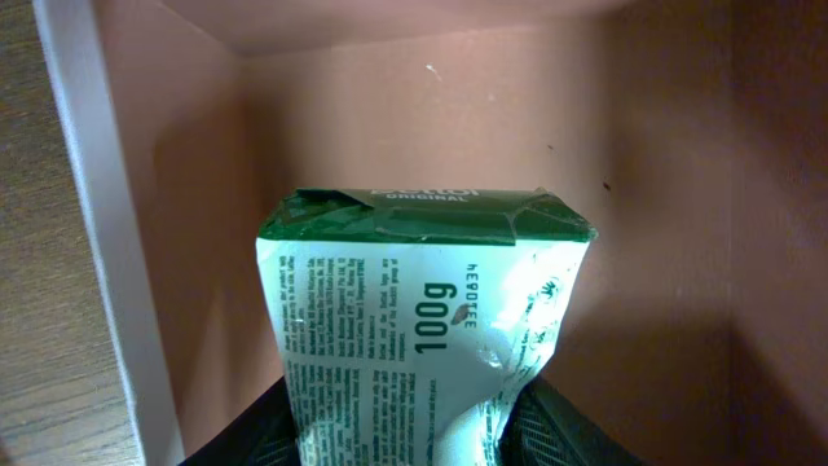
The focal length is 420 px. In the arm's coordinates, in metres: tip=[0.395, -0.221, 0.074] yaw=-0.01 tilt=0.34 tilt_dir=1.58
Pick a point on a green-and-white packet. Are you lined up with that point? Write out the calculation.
Green-and-white packet: pixel (427, 322)
Going straight down, the gripper lands at: (410, 382)
Gap right in the image ≈ 0.003 m
Gap up in the image ≈ 0.022 m
Image right, in the arm's axes = (cos(yaw), sin(yaw)) = (cos(-0.01), sin(-0.01)) = (1.000, -0.010)
Image up, in the arm's axes = (-sin(yaw), cos(yaw)) = (0.010, 1.000)
Move = gap right · image right + gap up · image up = 0.003 · (1.000, -0.010) + 0.022 · (0.010, 1.000) = (0.003, 0.022) m
New position = tip + move = (0.395, -0.221) + (0.003, 0.022) = (0.398, -0.199) m
Length of the move = √(0.003² + 0.022²) = 0.022 m
Lined up (within 0.02 m)? 0.022 ≥ 0.02, so no
